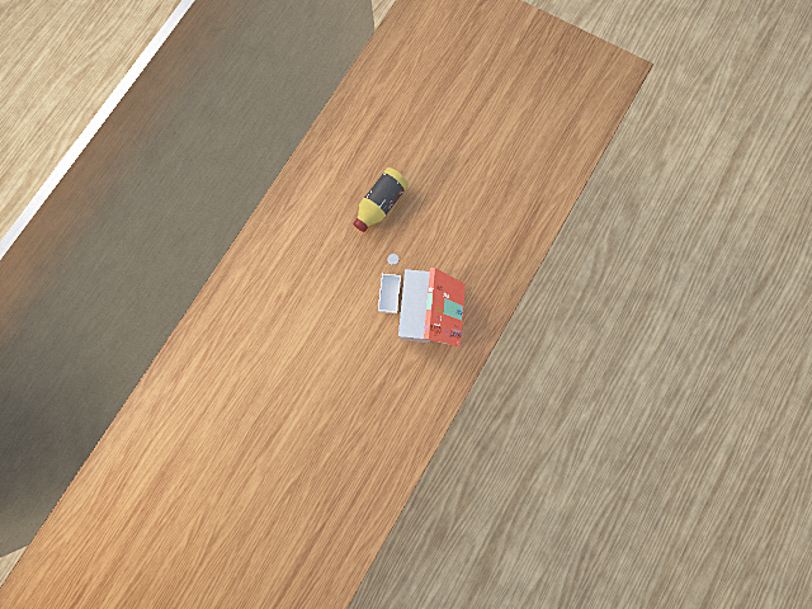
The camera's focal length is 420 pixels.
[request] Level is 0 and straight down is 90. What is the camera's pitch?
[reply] 81 deg
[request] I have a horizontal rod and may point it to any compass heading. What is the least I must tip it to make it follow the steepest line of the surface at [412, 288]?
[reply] 0 deg
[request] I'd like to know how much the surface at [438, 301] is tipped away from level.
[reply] 59 deg
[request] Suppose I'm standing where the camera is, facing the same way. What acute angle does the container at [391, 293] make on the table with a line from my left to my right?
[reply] 84 deg
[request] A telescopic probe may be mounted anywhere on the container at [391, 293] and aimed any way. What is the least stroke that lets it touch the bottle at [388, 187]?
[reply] 0.09 meters
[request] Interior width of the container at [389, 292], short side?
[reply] 0.04 meters
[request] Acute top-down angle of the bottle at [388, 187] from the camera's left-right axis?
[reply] 54 deg
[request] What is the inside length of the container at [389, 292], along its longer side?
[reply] 0.07 meters
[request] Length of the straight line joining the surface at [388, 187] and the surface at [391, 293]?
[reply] 0.22 meters
